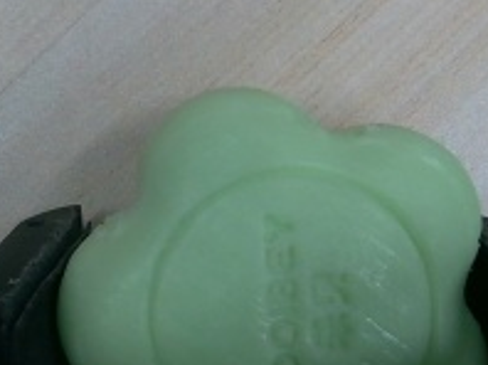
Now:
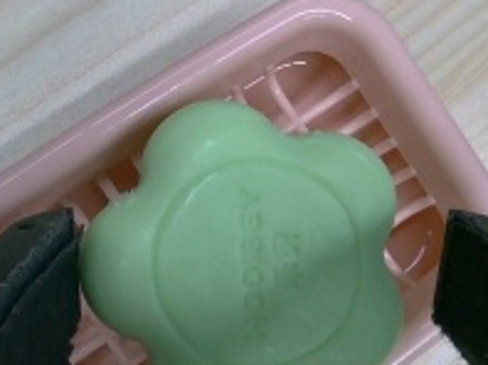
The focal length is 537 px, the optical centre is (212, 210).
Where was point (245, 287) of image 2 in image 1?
moved
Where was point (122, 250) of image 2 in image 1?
moved
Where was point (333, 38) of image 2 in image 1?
out of view
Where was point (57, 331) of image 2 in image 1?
on the gripper
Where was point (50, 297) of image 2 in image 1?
on the gripper
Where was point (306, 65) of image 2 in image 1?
out of view
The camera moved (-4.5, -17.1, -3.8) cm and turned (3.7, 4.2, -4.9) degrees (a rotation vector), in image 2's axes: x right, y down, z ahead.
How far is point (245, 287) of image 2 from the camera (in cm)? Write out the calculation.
Match in image 1: it moved, so can't triangulate
Depth by eye ≈ 9.9 cm
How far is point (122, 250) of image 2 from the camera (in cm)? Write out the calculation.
Match in image 1: it moved, so can't triangulate
Depth by eye ≈ 9.9 cm
